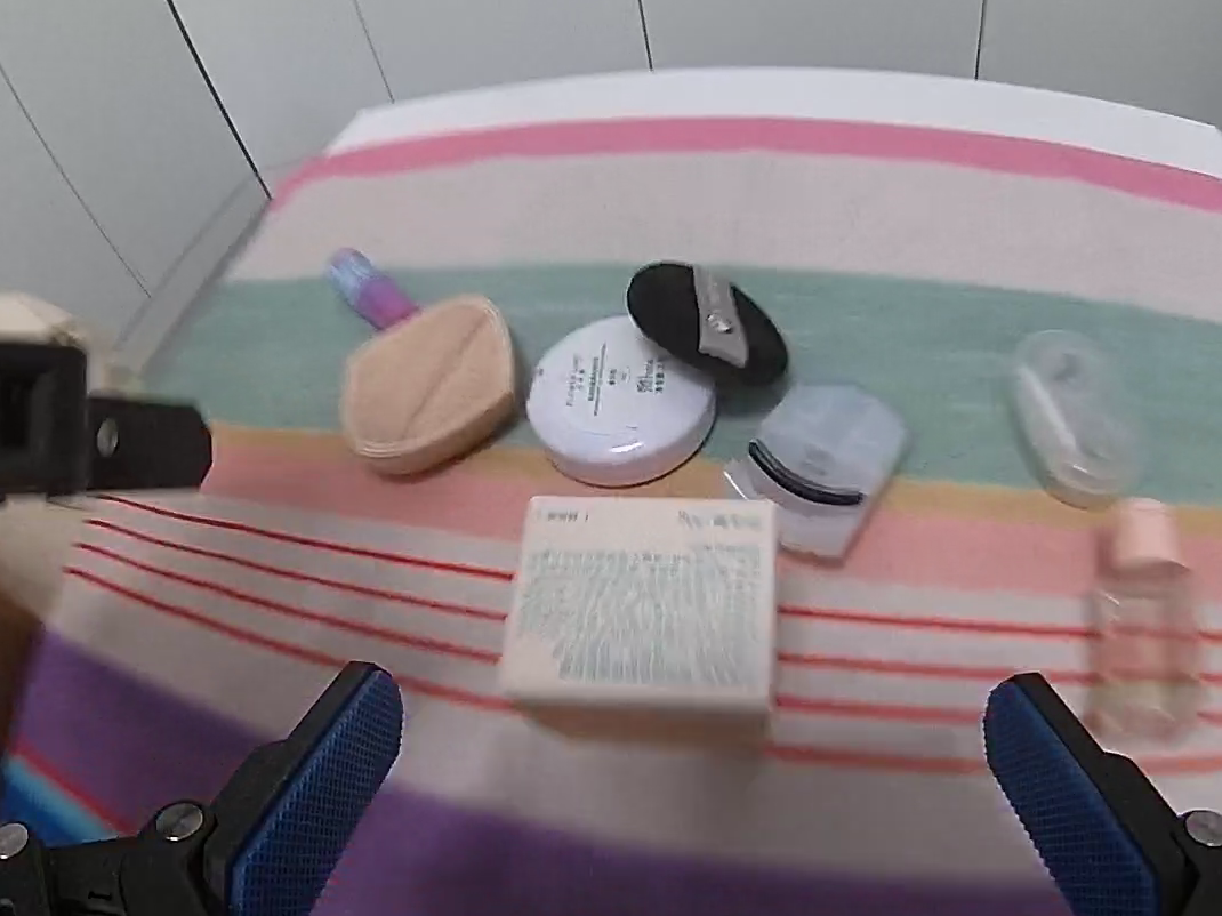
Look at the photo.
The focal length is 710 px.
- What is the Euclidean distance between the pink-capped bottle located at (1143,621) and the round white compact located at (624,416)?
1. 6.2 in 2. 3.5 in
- 1. 6.2 in
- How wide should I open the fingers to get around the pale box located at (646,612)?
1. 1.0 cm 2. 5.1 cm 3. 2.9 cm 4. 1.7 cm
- 2. 5.1 cm
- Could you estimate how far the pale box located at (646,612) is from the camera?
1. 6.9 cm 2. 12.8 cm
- 2. 12.8 cm
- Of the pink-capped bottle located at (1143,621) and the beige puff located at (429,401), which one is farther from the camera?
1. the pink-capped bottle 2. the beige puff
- 2. the beige puff
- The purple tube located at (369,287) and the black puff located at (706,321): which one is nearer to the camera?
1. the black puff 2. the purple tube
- 1. the black puff
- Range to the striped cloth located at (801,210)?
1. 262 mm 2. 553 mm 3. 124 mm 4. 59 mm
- 1. 262 mm
